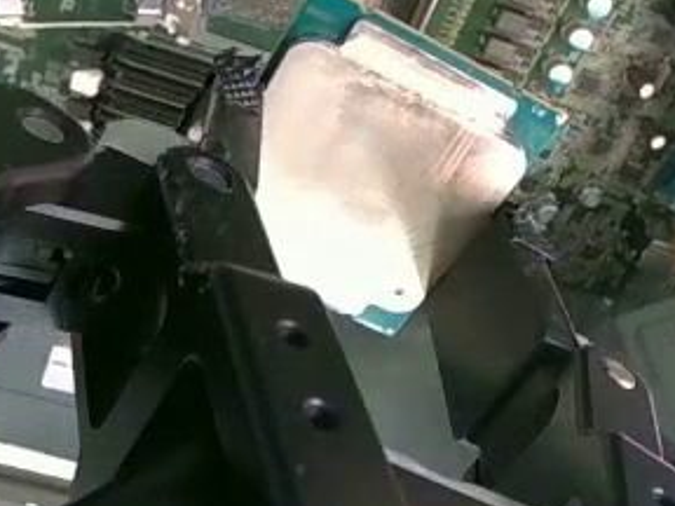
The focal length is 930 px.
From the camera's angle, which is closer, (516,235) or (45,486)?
(516,235)

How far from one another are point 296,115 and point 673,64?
0.223 m

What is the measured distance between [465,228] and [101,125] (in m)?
0.206

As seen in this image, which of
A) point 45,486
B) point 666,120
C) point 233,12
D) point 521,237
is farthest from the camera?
point 666,120

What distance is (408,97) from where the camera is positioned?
0.456 ft

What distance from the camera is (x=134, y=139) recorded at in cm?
12.2

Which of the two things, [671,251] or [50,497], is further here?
[671,251]

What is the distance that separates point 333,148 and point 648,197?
0.241 meters

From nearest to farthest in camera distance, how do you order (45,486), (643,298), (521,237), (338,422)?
(338,422)
(521,237)
(45,486)
(643,298)

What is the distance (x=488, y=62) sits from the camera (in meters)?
0.318

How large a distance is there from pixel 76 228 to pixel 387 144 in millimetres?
58

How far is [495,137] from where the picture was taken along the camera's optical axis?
143mm

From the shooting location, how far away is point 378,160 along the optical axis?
145mm

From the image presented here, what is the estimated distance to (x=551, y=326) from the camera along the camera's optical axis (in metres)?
0.128

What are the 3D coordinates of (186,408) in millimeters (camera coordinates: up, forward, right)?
(-15, 89, -15)

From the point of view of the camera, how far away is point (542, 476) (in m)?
0.108

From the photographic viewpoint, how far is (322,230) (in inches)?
6.01

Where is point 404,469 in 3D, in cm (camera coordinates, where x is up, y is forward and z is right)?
(-2.0, 8.8, 0.6)

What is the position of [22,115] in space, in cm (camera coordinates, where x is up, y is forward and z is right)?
(1.5, 10.2, -3.5)

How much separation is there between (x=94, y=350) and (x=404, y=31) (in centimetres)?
6.6

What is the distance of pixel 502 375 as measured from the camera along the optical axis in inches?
5.13

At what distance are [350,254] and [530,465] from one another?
0.177 feet

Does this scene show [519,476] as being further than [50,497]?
No
